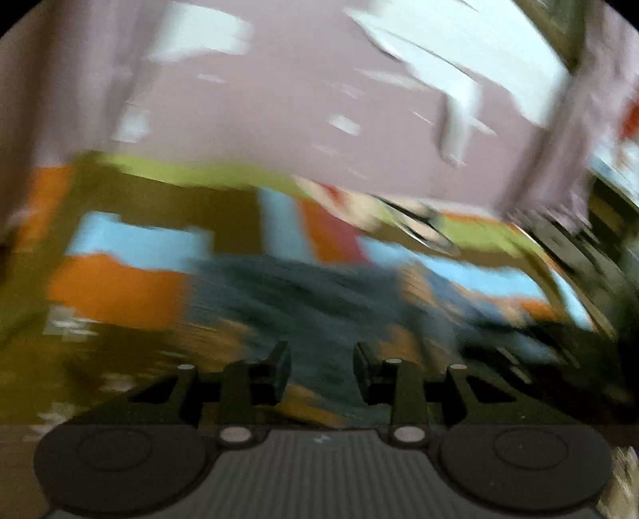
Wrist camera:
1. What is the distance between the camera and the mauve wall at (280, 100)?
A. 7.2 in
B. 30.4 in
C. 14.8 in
C
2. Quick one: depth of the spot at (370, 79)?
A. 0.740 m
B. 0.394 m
B
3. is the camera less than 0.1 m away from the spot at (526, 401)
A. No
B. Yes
B
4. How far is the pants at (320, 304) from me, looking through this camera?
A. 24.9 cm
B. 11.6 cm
A
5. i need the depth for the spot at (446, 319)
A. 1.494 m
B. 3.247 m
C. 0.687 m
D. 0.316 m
D
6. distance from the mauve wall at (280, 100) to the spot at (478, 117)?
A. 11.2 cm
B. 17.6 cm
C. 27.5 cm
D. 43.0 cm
D
